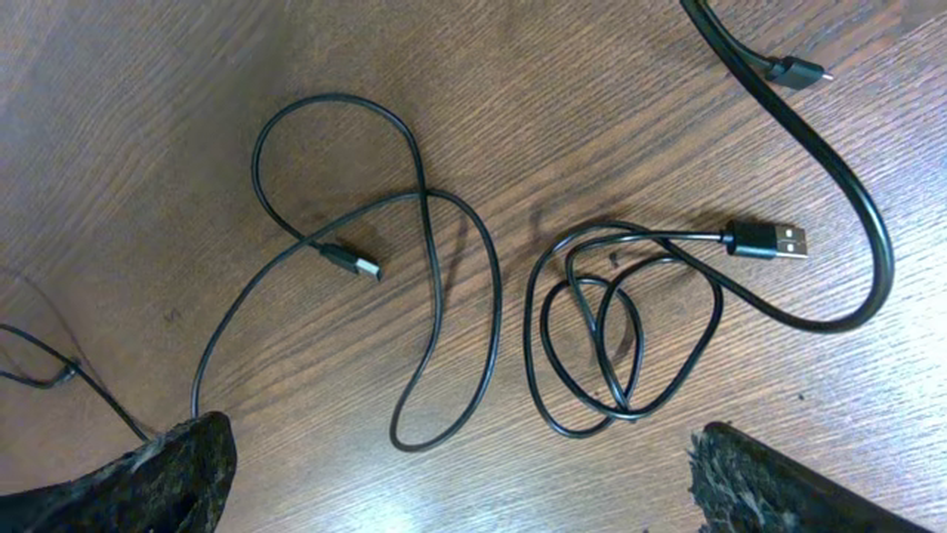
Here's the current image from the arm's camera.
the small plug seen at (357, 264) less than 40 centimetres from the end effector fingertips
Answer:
Yes
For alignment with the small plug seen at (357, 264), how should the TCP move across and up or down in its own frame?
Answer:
Left by 5.9 centimetres and down by 3.2 centimetres
